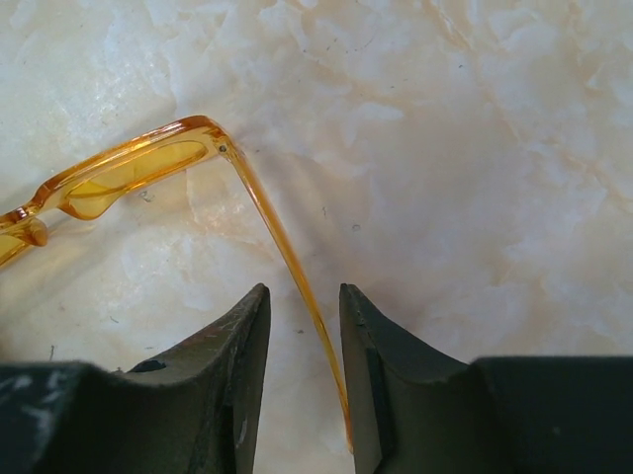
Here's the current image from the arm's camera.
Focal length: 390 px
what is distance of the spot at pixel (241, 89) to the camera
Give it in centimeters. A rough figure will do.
16
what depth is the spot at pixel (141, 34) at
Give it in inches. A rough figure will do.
6
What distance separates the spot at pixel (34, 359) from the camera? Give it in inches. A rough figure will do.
7
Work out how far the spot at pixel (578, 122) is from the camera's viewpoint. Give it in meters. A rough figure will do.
0.16
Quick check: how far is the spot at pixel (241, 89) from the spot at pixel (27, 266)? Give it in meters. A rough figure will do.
0.12
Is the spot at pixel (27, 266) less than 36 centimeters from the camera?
Yep
